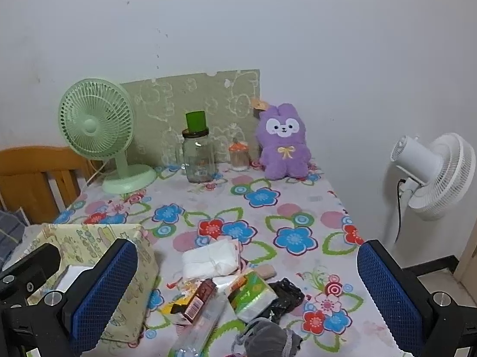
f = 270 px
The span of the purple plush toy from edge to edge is 122 millimetres.
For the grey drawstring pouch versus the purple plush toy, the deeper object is the purple plush toy.
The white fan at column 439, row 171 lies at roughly 629 millimetres from the camera.
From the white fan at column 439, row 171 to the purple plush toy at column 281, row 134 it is 487 millimetres.
